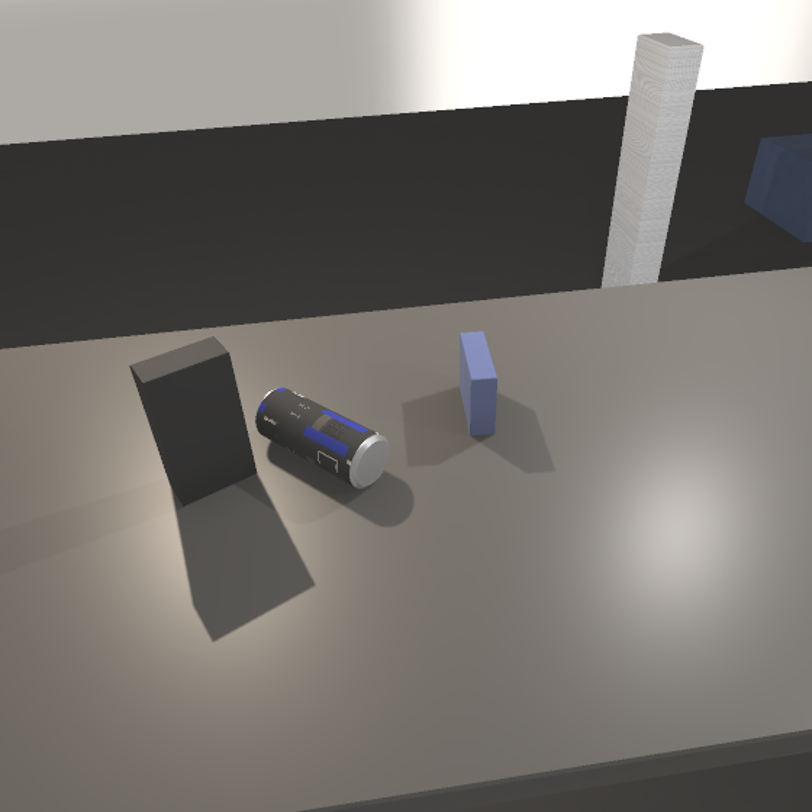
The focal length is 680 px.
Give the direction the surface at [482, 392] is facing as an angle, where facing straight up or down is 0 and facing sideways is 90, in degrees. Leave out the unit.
90
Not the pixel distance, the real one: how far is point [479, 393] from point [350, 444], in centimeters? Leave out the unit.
14
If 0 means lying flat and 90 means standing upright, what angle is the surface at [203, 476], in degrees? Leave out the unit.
90
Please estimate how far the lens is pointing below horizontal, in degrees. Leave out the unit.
37
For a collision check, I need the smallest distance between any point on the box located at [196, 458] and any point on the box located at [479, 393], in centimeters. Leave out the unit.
21
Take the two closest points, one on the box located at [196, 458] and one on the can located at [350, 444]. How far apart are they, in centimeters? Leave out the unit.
2
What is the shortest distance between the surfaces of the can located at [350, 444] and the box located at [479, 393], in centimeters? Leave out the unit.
9
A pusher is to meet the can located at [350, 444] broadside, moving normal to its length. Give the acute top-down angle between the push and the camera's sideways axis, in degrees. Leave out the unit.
49
